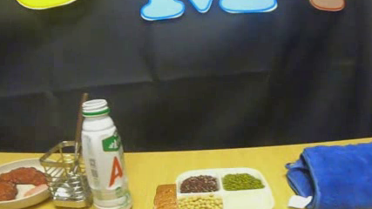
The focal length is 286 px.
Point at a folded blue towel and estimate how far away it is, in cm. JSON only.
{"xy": [348, 178], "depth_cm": 36.0}
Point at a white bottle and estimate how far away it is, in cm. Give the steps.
Position in the image: (105, 158)
Endpoints: (81, 161), (123, 154)
Apparent size = sqrt((123 - 81)^2 + (161 - 154)^2) = 43 px
Actual size ≈ 6.2 cm
Depth = focal length * actual size / apparent size = 286 * 6.2 / 43 = 41.2 cm
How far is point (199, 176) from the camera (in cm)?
51.0
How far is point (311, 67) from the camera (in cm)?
69.6
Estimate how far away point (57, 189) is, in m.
0.442
